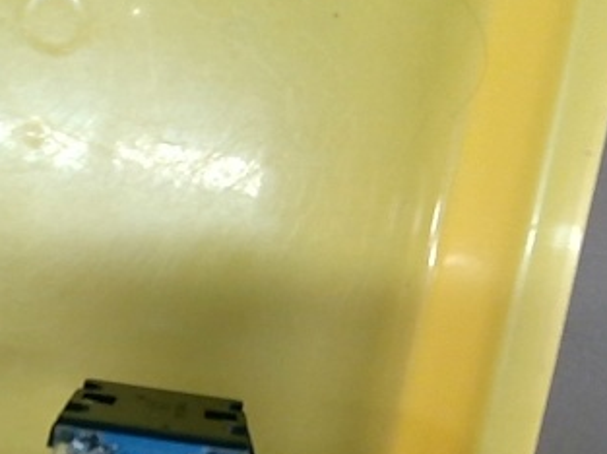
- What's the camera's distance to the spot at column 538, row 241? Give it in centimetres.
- 18.1 cm
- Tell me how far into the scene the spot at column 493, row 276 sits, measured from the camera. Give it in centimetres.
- 18.8 cm
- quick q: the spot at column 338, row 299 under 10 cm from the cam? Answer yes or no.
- No
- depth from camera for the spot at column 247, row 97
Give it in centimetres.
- 19.4 cm
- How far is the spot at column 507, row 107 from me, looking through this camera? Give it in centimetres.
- 19.5 cm
